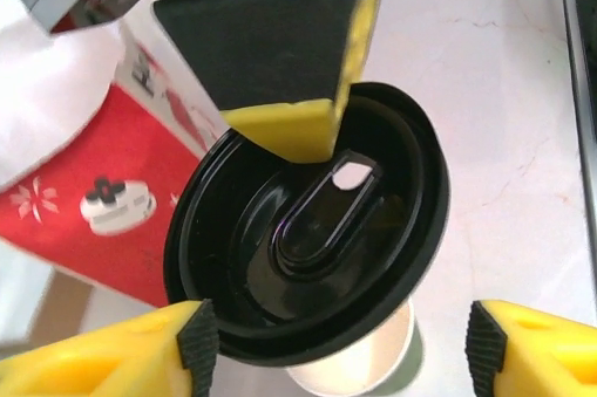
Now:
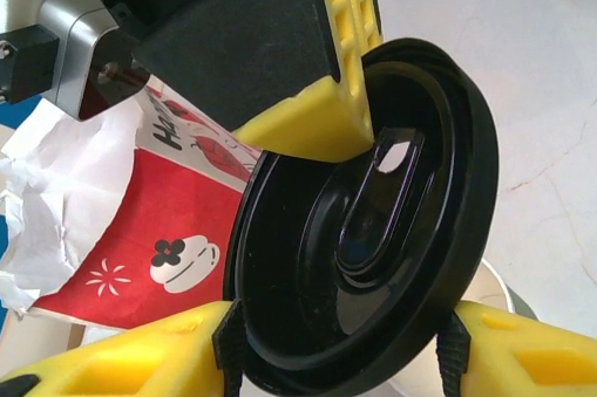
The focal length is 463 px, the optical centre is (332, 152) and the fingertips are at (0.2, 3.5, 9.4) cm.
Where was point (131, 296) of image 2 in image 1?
[54, 225]
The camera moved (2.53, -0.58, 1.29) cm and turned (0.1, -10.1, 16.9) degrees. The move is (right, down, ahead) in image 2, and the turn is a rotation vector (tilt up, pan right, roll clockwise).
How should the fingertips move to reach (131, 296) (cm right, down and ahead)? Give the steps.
In image 1: (54, 225)
Lens distortion: small
Corrected for the turn = (54, 225) rotated by (-0.1, 10.1, -16.9) degrees = (184, 280)
Shift in x = 184 - 131 = 53 px
Pixels from centre = 184 - 332 = -148 px
Depth = (focal length × move right - pixels from centre × move ahead) / shift = (463 × 2.53 - (-148) × 1.29) / 53 = (1171.39 - (-190.92)) / 53 = 1362.31 / 53 = 25.7 cm
Right of the camera ≈ -11.3 cm
Down from the camera ≈ 8.1 cm
From the fingertips = (right, down, depth) - fingertips = (-11.3, 8.1, 25.7) - (0.2, 3.5, 9.4) = (-11.5, 4.6, 16.3) cm
Between the fingers? no
